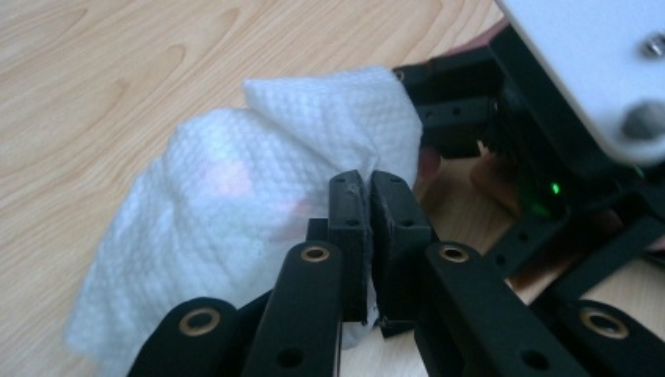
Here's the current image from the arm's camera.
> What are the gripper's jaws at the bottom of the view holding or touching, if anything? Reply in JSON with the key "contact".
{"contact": "white textured wipe"}
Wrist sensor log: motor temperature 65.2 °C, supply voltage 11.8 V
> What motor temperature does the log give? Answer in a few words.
65.2 °C
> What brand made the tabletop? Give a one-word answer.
Unknown
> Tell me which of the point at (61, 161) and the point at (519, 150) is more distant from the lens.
point at (61, 161)
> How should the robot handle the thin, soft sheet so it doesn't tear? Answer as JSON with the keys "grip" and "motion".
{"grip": "pinch a fold gently but firmly enough not to slip", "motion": "move slowly and avoid pulling it taut"}
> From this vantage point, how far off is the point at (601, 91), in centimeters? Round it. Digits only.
6
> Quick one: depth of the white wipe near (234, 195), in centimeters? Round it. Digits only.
11
